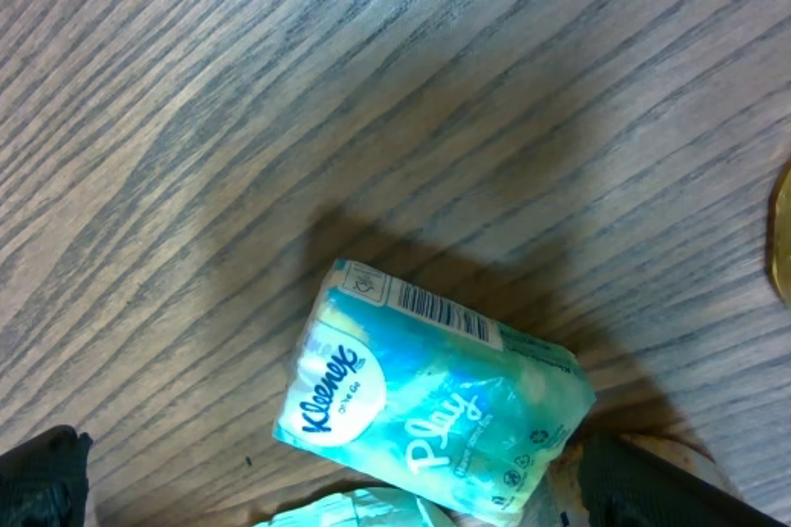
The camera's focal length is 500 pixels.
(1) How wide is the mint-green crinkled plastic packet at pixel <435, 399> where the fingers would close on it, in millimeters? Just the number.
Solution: 74
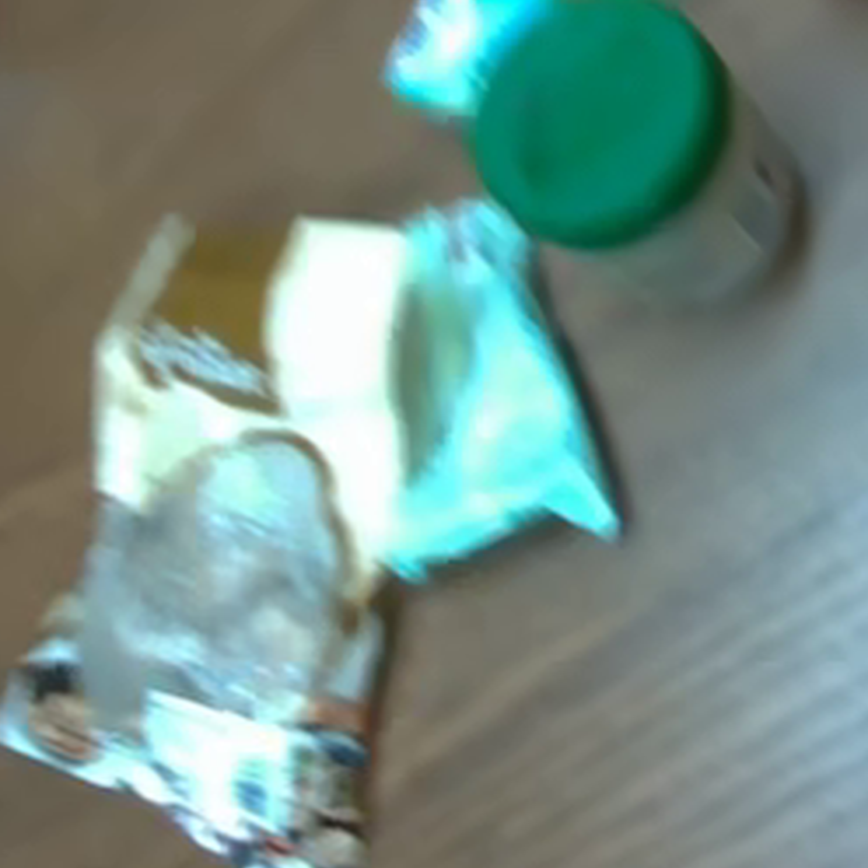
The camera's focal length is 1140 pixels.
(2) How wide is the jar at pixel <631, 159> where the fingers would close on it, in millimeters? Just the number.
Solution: 58
